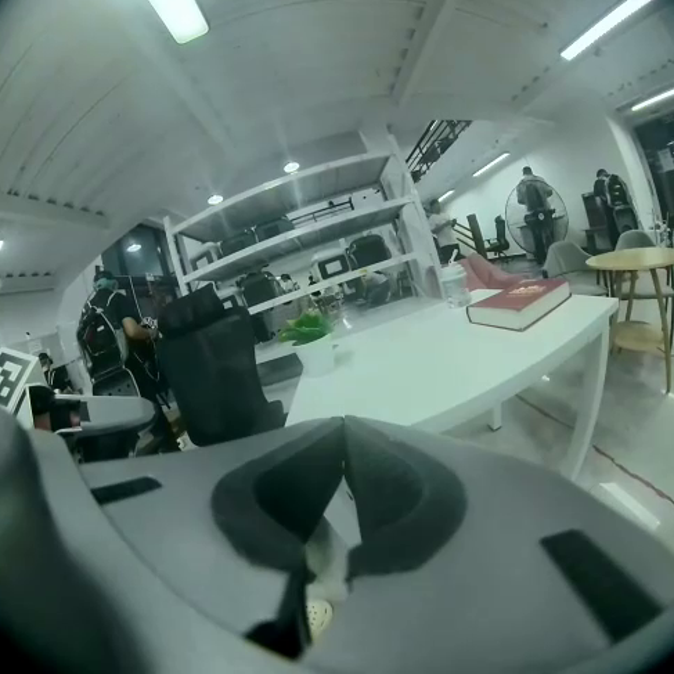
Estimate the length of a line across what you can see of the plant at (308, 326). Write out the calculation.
True size ~ 13.0 cm
Edge pixels: (280, 341), (325, 318)
Apparent size = sqrt((325 - 280)**2 + (341 - 318)**2) = 51 px
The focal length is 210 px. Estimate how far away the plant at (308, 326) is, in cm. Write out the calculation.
Distance = focal length * true size / apparent size = 210 * 13.0 / 51 = 53.5 cm
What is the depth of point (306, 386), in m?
0.497
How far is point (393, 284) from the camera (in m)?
4.512
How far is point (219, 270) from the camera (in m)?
1.499
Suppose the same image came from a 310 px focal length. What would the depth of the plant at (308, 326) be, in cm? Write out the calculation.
Distance = focal length * true size / apparent size = 310 * 13.0 / 51 = 79.0 cm
